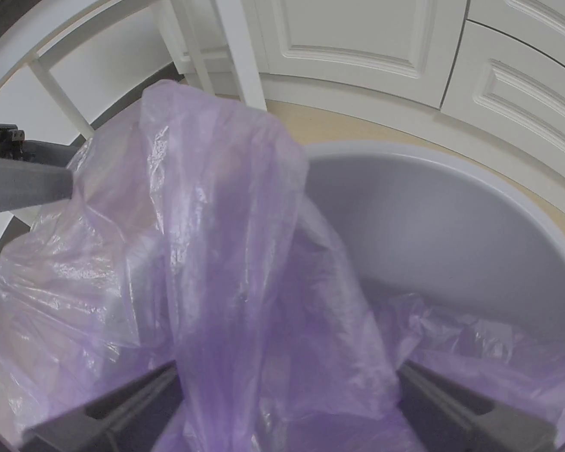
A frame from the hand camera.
The additional distance from the camera to pixel 365,76, beyond pixel 465,210, is 30.4 cm.
Pixel 325,187 lies at roughly 11.2 cm from the camera.
A straight line from pixel 452,274 to pixel 354,162 would be 10.4 cm long.
Of the two, pixel 457,88 and pixel 354,162, the farther is pixel 457,88.
Along the camera's viewing axis, pixel 318,159 is 9.8 cm out.
